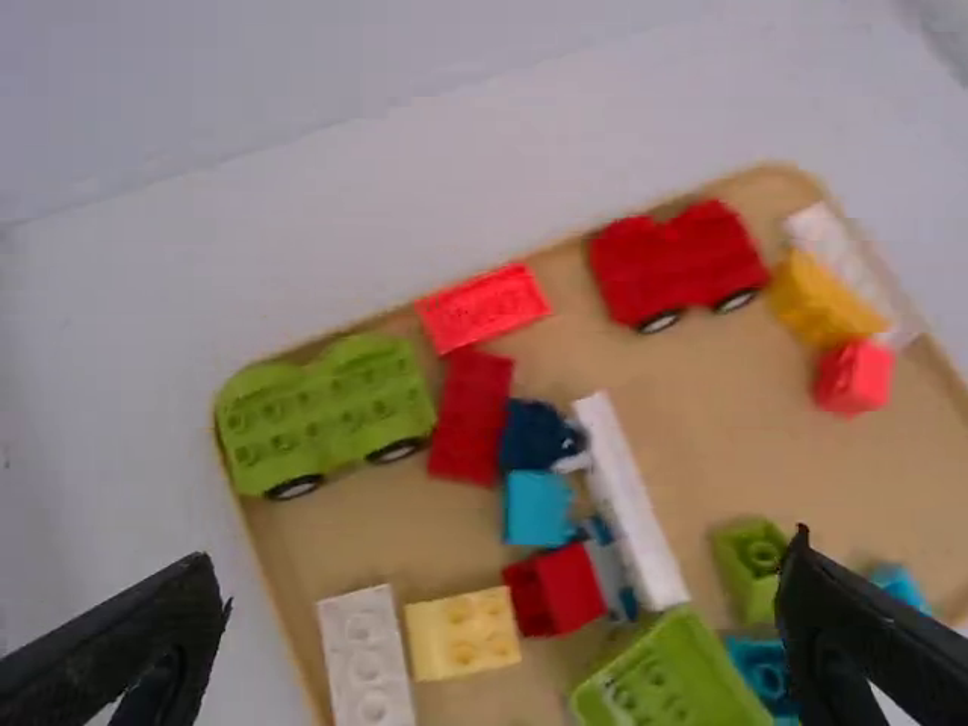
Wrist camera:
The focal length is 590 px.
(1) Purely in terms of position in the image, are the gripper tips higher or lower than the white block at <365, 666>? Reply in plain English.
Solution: The gripper tips are higher in the image.
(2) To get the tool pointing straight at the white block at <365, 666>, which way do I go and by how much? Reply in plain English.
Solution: The alignment correction needed for the white block at <365, 666> in the tool frame is 5.8 cm left and 15.5 cm down.
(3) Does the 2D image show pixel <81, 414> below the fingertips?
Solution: No.
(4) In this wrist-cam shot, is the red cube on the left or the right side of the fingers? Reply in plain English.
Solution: Relative to my fingers, the red cube is on my right.
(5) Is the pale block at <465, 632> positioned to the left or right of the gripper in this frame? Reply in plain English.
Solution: The pale block at <465, 632> is positioned to the gripper's left.
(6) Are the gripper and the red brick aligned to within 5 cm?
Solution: No
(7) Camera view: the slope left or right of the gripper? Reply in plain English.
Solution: Compared with the jaws, the slope is off to the right.
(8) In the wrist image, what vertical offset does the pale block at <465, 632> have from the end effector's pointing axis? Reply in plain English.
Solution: The gripper's vertical error to the pale block at <465, 632>, expressed in its own frame, is 14.5 cm down.
